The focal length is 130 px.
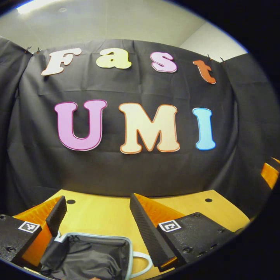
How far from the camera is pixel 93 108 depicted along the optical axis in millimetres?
584

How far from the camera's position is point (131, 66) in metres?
0.63

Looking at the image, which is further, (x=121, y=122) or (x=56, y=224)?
(x=121, y=122)

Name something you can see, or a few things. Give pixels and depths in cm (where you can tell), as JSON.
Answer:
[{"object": "open suitcase", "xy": [87, 254]}, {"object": "wooden tabletop", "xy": [99, 212], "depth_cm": 49.5}]

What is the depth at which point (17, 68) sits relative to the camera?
422 mm

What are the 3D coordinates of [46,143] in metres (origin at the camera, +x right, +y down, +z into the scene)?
(-0.530, 0.021, 0.566)

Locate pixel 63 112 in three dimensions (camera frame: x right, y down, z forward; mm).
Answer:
(-402, -178, 560)

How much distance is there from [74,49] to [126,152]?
0.90m

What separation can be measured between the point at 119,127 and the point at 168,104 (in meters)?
0.31

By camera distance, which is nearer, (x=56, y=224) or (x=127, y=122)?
(x=56, y=224)

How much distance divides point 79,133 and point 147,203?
583 mm

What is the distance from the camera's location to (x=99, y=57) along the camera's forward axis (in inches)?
24.09

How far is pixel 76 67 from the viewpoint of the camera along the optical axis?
575 millimetres

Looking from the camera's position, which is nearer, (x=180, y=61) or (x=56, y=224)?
(x=56, y=224)

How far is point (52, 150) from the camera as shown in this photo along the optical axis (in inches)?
22.72

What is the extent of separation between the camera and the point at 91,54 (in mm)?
580

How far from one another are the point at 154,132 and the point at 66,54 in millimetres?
867

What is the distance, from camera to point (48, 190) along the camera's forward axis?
0.59 metres
